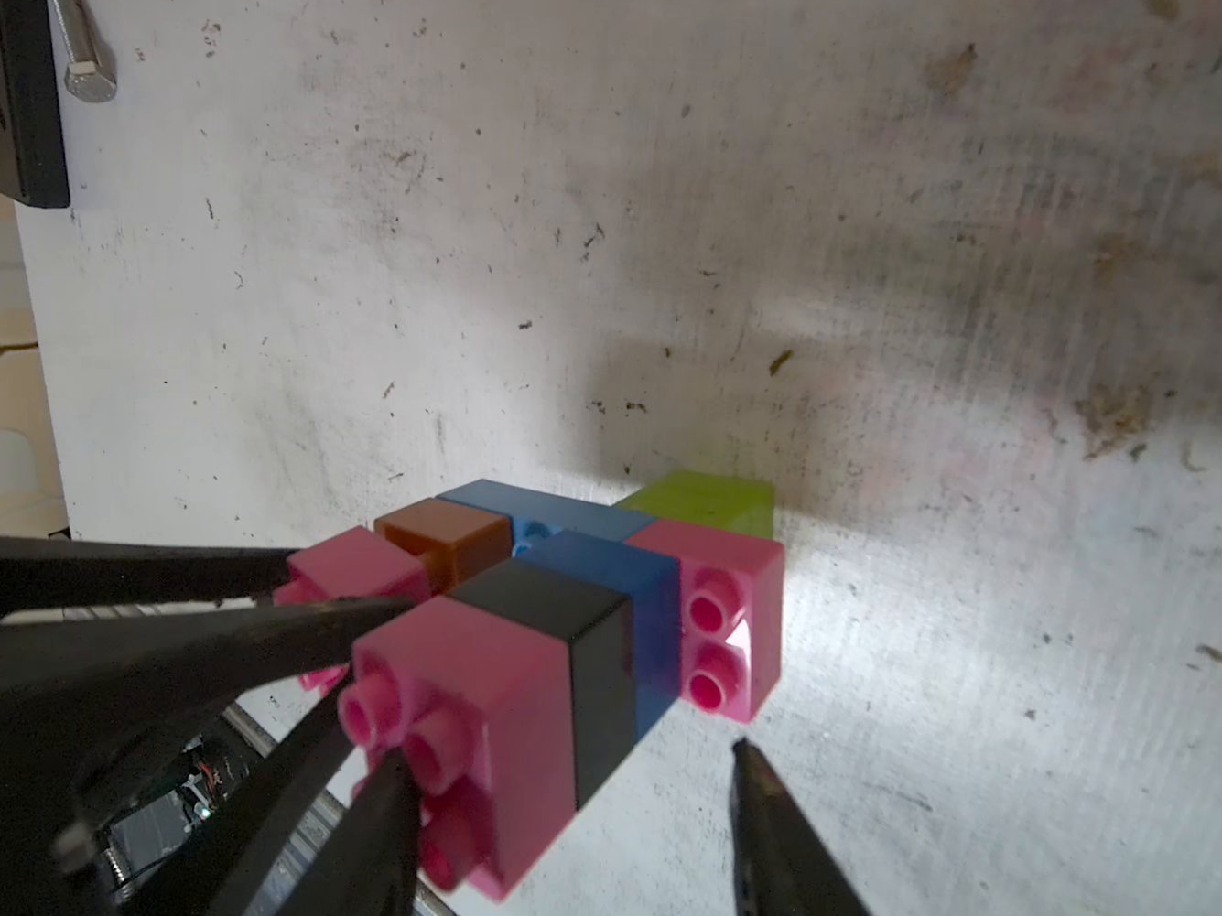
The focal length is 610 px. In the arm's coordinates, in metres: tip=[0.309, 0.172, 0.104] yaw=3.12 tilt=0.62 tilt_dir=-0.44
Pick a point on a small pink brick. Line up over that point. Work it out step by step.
Small pink brick: pixel (731, 565)
Where the gripper would land: (704, 642)
Offset right in the image: about 0.004 m
Offset up in the image: about 0.016 m
Image right, in the arm's axes = (cos(yaw), sin(yaw)) = (cos(3.12), sin(3.12)) = (-1.000, 0.022)
Image up, in the arm's axes = (-sin(yaw), cos(yaw)) = (-0.022, -1.000)
Move = offset right * image right + offset up * image up = 0.004 * (-1.000, 0.022) + 0.016 * (-0.022, -1.000) = (-0.004, -0.016) m
Target = tip + move = (0.309, 0.172) + (-0.004, -0.016) = (0.305, 0.156) m
Distance to move = sqrt((-0.004)^2 + (-0.016)^2) = 0.016 m
Lined up already (within 0.02 m)? 0.016 < 0.02, so yes
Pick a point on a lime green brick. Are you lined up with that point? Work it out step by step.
Lime green brick: pixel (688, 497)
Where the gripper would land: (704, 642)
Offset right in the image: about -0.022 m
Offset up in the image: about 0.017 m
Image right, in the arm's axes = (cos(yaw), sin(yaw)) = (cos(3.12), sin(3.12)) = (-1.000, 0.022)
Image up, in the arm's axes = (-sin(yaw), cos(yaw)) = (-0.022, -1.000)
Move = offset right * image right + offset up * image up = -0.022 * (-1.000, 0.022) + 0.017 * (-0.022, -1.000) = (0.022, -0.017) m
Target = tip + move = (0.309, 0.172) + (0.022, -0.017) = (0.331, 0.155) m
Distance to move = sqrt(0.022^2 + (-0.017)^2) = 0.028 m
Lined up (within 0.02 m)? 0.028 >= 0.02, so no
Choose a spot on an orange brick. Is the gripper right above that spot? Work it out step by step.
Orange brick: pixel (463, 538)
Where the gripper would land: (704, 642)
Offset right in the image: about -0.062 m
Offset up in the image: about 0.012 m
Image right, in the arm's axes = (cos(yaw), sin(yaw)) = (cos(3.12), sin(3.12)) = (-1.000, 0.022)
Image up, in the arm's axes = (-sin(yaw), cos(yaw)) = (-0.022, -1.000)
Move = offset right * image right + offset up * image up = -0.062 * (-1.000, 0.022) + 0.012 * (-0.022, -1.000) = (0.062, -0.013) m
Target = tip + move = (0.309, 0.172) + (0.062, -0.013) = (0.371, 0.159) m
Distance to move = sqrt(0.062^2 + (-0.013)^2) = 0.063 m
Lined up (within 0.02 m)? 0.063 >= 0.02, so no
